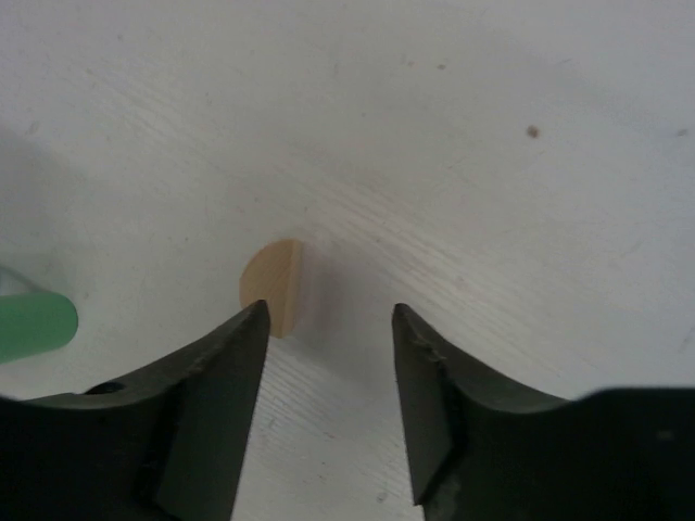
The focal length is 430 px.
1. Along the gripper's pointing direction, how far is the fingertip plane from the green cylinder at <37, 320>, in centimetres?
1.8 cm
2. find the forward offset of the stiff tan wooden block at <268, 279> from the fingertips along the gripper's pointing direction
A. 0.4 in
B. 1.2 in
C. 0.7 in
B.
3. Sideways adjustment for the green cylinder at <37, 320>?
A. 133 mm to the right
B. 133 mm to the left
B.
